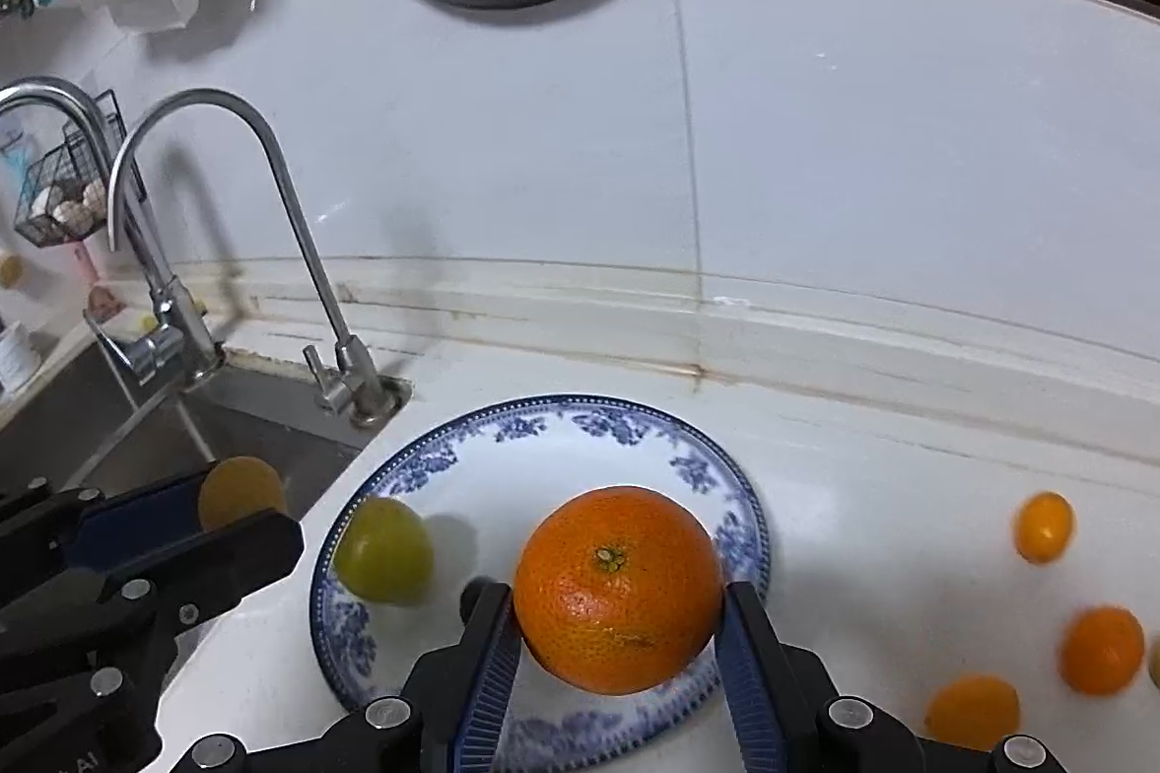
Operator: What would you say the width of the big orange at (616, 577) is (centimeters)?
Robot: 4 cm
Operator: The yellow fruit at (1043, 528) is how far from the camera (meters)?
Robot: 0.23 m
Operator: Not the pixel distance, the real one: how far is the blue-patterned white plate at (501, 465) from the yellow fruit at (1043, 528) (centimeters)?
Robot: 28 cm
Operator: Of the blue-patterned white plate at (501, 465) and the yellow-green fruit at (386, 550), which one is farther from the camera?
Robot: The blue-patterned white plate
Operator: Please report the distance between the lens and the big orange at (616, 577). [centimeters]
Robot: 10 cm
